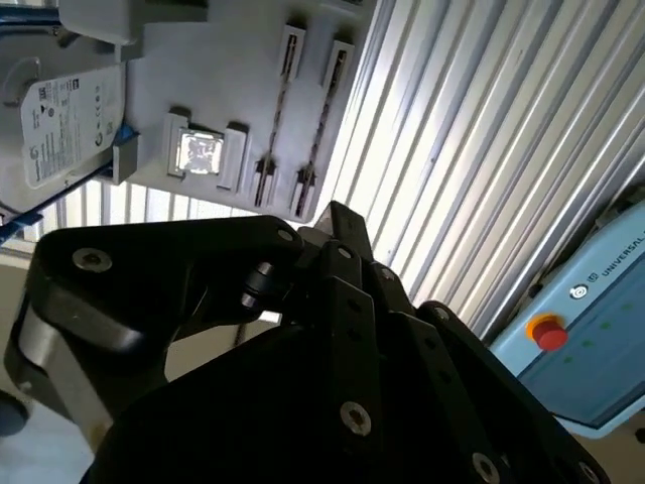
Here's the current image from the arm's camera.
From where this photo was taken, how far away is pixel (616, 201) (m)? No need to be exact. Answer: Pixel (616, 201) sits about 0.37 m away.
Depth-wise, pixel (529, 243) or the ram seen at (321, 126): which comes first? Answer: Going with the ram seen at (321, 126).
Estimate depth: the pale blue box seen at (595, 333). Measure in m. No need to be exact. Answer: 0.40 m or so.
